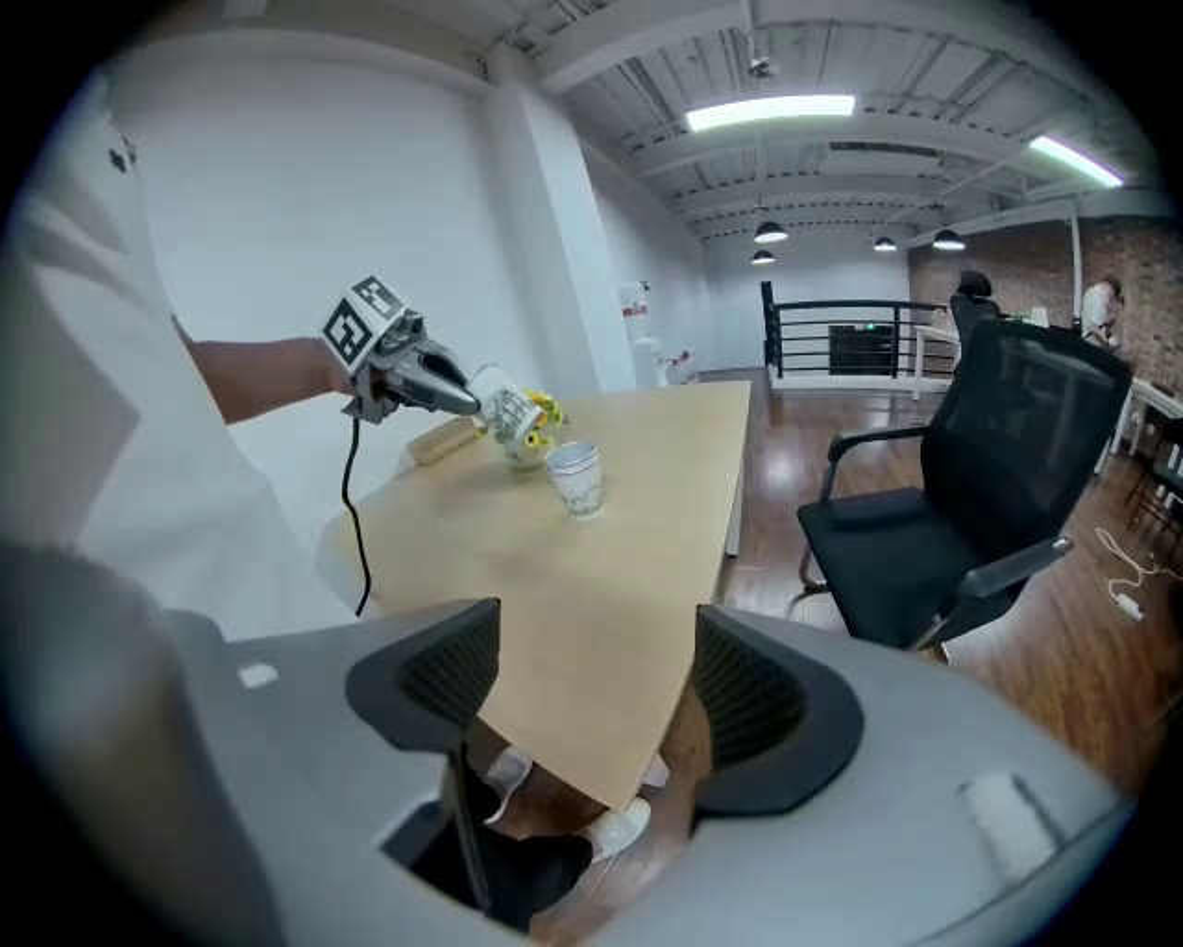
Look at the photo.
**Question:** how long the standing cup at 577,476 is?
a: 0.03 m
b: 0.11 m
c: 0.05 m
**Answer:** b

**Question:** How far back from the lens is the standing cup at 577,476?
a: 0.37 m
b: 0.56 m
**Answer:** a

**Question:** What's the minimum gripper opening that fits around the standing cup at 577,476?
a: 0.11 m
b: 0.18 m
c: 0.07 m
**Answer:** c

